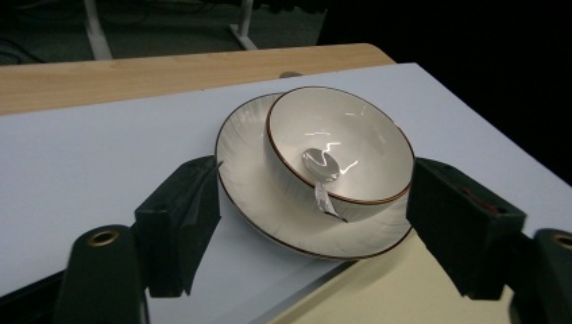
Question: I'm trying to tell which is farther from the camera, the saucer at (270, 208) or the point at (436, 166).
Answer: the saucer at (270, 208)

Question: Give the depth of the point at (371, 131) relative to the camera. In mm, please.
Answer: 251 millimetres

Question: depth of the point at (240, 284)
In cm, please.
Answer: 20.0 centimetres

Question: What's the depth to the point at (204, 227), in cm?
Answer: 8.5 centimetres

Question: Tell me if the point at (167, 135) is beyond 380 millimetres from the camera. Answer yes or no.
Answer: no

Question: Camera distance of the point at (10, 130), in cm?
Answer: 22.8 centimetres

